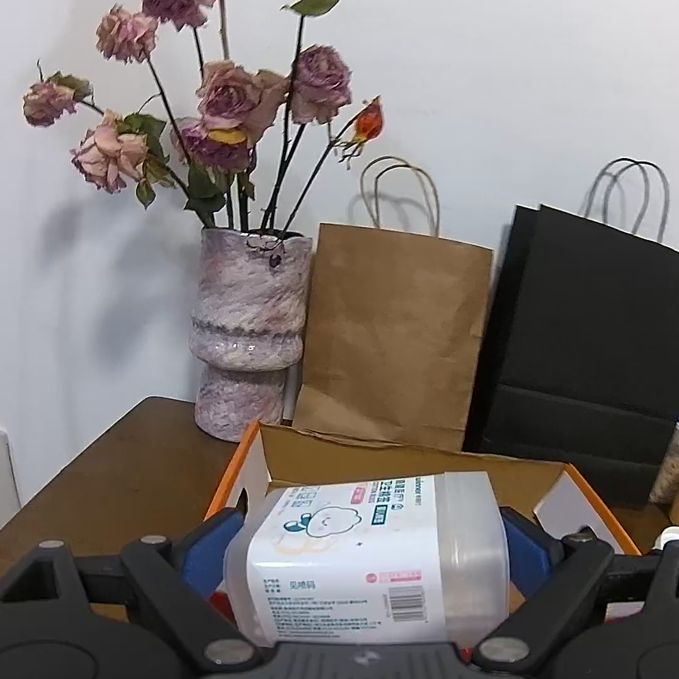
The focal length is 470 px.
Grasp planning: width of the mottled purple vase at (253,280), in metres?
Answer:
0.124 m or so.
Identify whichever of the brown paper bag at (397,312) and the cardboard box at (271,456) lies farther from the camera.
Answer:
The brown paper bag sits farther back.
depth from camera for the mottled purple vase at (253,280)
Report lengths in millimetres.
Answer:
About 456 mm from the camera.
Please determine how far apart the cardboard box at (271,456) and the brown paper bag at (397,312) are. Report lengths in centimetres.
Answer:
21.2 cm or so.
